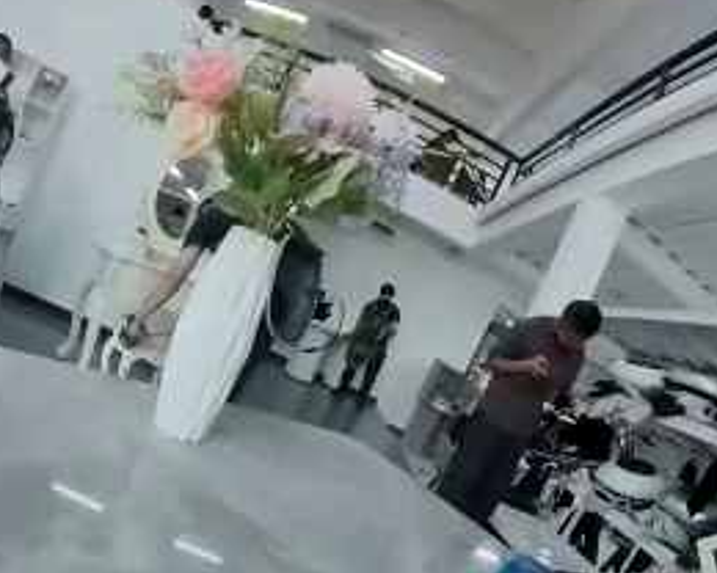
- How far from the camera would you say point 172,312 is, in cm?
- around 258 cm
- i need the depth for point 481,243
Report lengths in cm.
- around 478 cm
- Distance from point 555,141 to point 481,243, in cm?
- around 138 cm
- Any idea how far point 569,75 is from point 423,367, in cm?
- around 428 cm
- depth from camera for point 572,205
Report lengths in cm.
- around 295 cm
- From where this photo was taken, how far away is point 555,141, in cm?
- around 450 cm
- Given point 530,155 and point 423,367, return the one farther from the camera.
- point 423,367
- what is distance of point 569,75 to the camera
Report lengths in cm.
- around 502 cm
